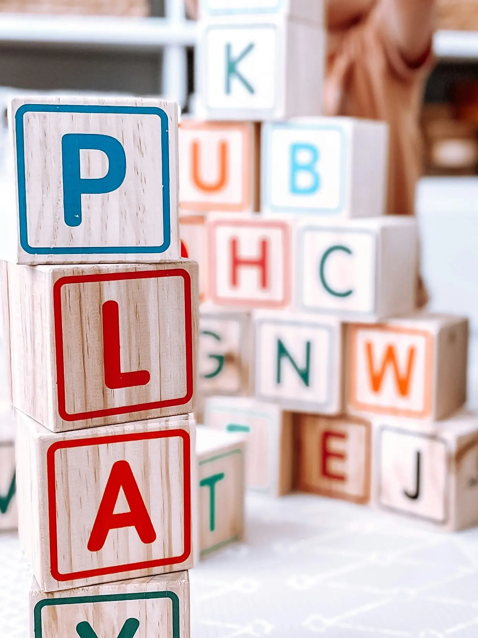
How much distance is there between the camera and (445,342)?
3.92 feet

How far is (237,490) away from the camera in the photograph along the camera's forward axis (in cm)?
115

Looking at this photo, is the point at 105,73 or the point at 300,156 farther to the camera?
the point at 105,73

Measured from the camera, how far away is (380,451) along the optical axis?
1.24m

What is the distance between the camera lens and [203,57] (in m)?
1.28

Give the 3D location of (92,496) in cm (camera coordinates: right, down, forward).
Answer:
(-10, 13, 75)

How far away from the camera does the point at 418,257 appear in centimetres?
136

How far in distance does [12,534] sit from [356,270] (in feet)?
1.66

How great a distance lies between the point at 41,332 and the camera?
0.73 metres

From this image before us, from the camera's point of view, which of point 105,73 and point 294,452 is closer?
point 294,452

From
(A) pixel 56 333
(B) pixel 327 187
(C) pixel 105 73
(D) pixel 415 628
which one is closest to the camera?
(A) pixel 56 333

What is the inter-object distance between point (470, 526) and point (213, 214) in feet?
1.66

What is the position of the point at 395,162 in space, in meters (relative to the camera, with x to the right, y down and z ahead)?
(0.24, -0.24, 1.55)

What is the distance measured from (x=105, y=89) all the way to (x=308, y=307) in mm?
1295

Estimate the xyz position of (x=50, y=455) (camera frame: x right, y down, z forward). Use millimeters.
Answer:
(-132, 97, 735)

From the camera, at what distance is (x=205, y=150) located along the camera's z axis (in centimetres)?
130

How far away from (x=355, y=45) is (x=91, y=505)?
101 centimetres

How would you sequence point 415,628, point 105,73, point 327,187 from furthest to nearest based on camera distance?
1. point 105,73
2. point 327,187
3. point 415,628

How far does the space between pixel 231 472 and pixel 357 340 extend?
243 millimetres

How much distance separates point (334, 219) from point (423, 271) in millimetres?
911

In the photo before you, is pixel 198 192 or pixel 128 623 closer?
pixel 128 623

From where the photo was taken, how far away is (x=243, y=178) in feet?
4.22

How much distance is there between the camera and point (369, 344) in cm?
124
